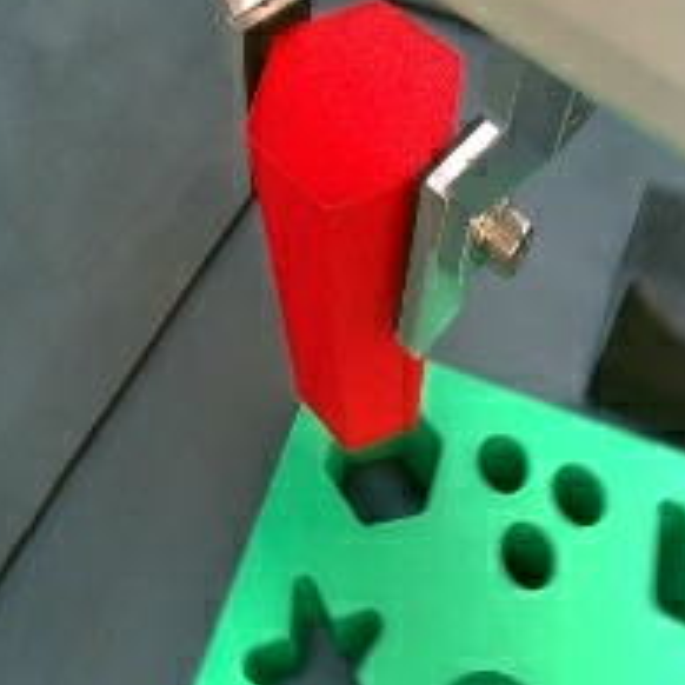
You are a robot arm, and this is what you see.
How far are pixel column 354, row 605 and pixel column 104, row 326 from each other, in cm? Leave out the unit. 20
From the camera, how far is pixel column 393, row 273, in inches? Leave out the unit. 5
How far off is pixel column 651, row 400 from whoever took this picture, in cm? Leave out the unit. 29
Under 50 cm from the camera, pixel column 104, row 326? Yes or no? yes
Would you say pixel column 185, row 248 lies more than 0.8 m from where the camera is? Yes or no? no
